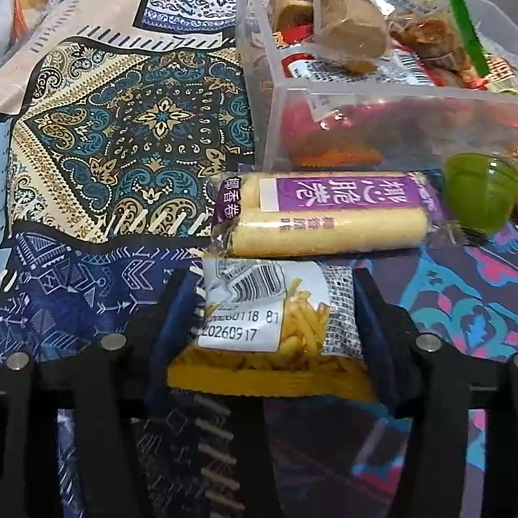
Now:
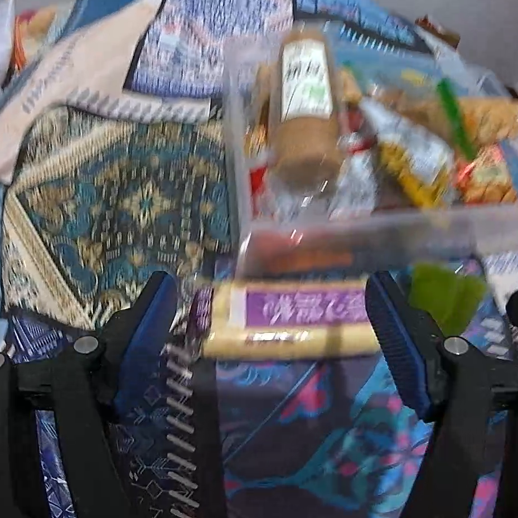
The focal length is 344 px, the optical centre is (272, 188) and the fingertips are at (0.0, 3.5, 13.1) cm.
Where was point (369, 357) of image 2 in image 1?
[412, 251]
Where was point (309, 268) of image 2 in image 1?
[339, 164]
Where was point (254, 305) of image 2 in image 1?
[286, 191]
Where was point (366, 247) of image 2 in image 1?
[399, 133]
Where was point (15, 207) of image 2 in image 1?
[24, 132]
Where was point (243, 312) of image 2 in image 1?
[275, 198]
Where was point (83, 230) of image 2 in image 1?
[96, 148]
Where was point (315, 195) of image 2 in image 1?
[353, 78]
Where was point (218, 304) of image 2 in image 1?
[246, 193]
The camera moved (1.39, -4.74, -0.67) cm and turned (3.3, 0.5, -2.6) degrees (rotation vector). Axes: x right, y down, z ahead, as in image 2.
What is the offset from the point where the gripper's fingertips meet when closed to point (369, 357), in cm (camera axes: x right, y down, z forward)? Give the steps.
In image 1: (412, 251)
Lens distortion: too large to triangulate
Estimated depth ≈ 16.9 cm
Right of the camera ≈ 5.4 cm
Down from the camera ≈ 9.4 cm
Offset = (right, down, depth) - fingertips = (5.4, 9.4, 16.9) - (0.0, 3.5, 13.1) = (5.4, 5.9, 3.8) cm
Between the fingers? no
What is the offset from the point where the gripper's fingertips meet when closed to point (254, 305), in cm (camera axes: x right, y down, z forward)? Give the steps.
In image 1: (286, 191)
Lens distortion: small
Without the rotation = (286, 191) rotated by (-3.3, -0.5, 2.6) degrees = (282, 211)
Disparity in y = 211 - 305 = -94 px
Pixels from centre = 211 - 188 = 23 px
Depth = (focal length * move down - pixels from centre * move ahead) / disparity = (344 * (-4.74) - 23 * (-0.67)) / (-94) = (-1630.56 - (-15.41)) / (-94) = -1615.15 / (-94) = 17.2 cm
Right of the camera ≈ -0.9 cm
Down from the camera ≈ 6.1 cm
Offset = (right, down, depth) - fingertips = (-0.9, 6.1, 17.2) - (0.0, 3.5, 13.1) = (-0.9, 2.6, 4.1) cm
Between the fingers? no
